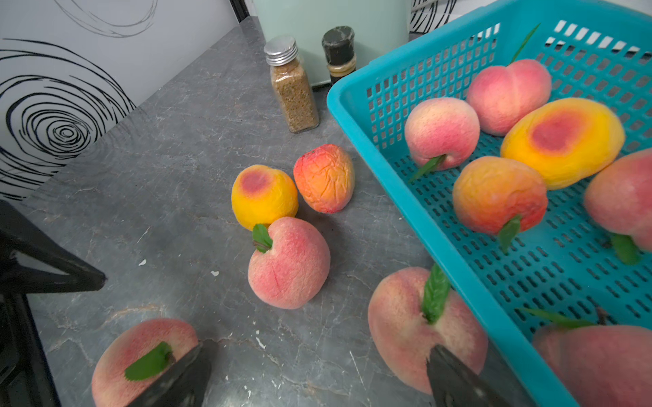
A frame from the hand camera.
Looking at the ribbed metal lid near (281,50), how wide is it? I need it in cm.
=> Around 4.0 centimeters across.
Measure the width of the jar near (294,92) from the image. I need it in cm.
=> Probably around 4.8 centimeters.
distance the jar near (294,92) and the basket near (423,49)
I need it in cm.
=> The distance is about 16.1 centimeters.
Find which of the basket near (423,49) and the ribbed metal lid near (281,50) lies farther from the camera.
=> The ribbed metal lid is deeper.
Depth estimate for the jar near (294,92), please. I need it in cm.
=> The camera is 31.1 centimeters from the jar near (294,92).
